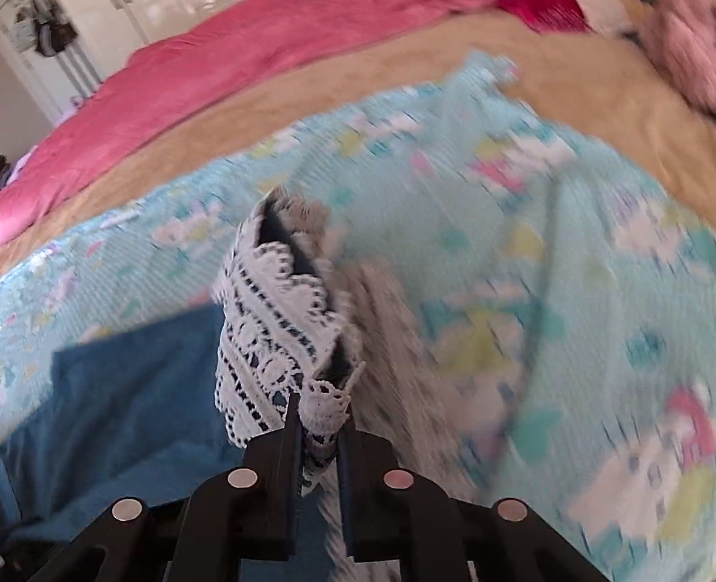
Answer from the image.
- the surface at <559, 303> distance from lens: 18.5 centimeters
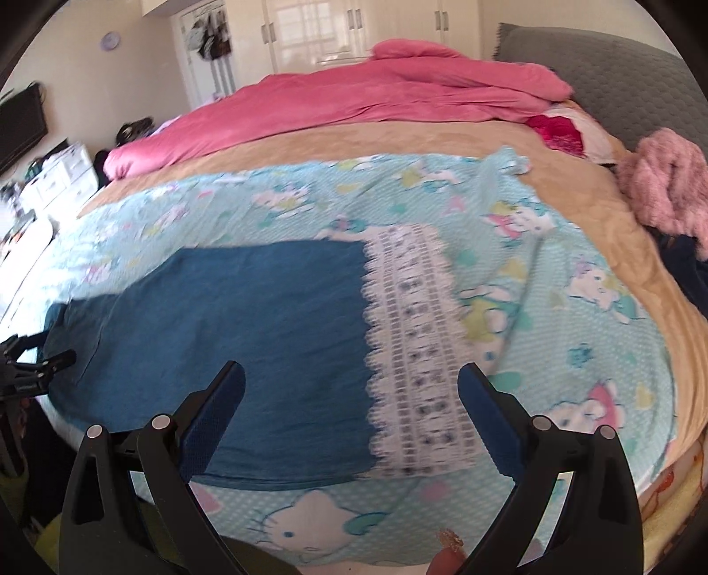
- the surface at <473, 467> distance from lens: 12.3 centimeters
